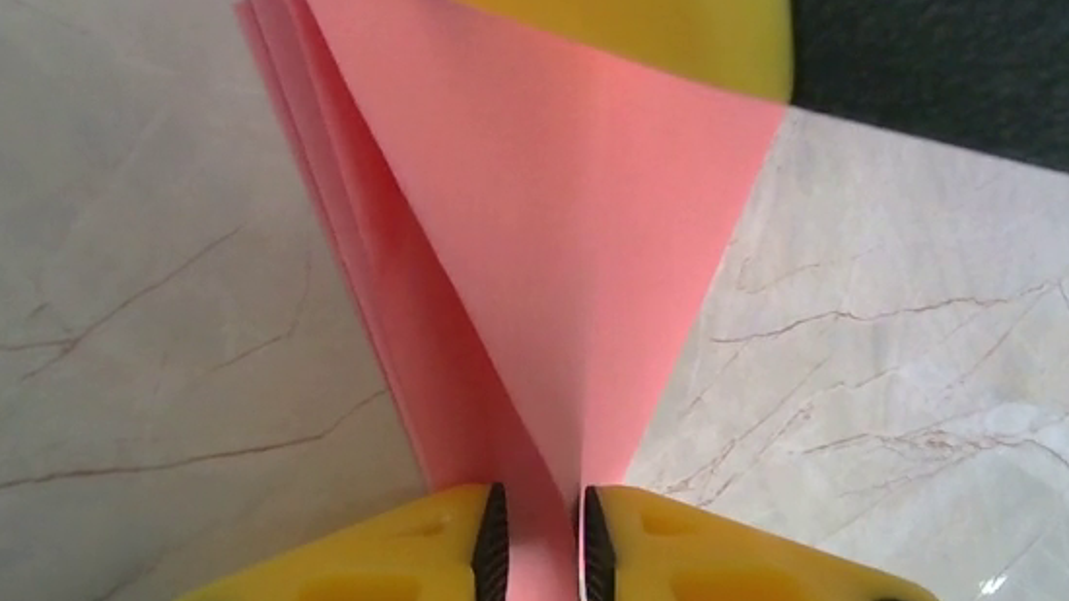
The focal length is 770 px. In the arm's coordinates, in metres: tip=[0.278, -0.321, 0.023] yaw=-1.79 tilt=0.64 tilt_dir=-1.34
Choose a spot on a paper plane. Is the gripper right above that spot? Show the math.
Paper plane: pixel (568, 234)
Spot straight below the gripper: (524, 509)
Error right in the picture ~ 0.006 m
Error up in the picture ~ 0.035 m
Picture right, in the arm's axes = (cos(yaw), sin(yaw)) = (cos(-1.79), sin(-1.79)) = (-0.217, -0.976)
Picture up, in the arm's axes = (-sin(yaw), cos(yaw)) = (0.976, -0.217)
Move = error right * picture right + error up * picture up = 0.006 * (-0.217, -0.976) + 0.035 * (0.976, -0.217) = (0.033, -0.013) m
Goal = tip + move = (0.278, -0.321) + (0.033, -0.013) = (0.311, -0.334) m
Distance to move = sqrt(0.033**2 + (-0.013)**2) = 0.035 m
Lined up (within 0.02 m)? 0.035 >= 0.02, so no
